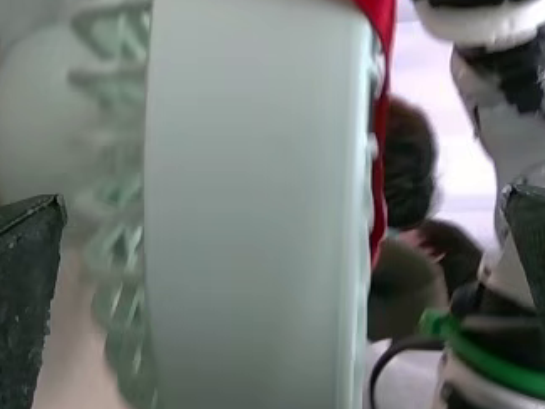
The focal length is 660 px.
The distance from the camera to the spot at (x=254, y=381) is 7.9 centimetres.
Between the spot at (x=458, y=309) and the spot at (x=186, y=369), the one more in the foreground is the spot at (x=186, y=369).
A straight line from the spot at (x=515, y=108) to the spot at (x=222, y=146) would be 22.8 centimetres long.
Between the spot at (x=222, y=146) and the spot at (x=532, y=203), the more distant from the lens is the spot at (x=532, y=203).
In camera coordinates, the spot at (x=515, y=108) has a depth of 27.2 centimetres.
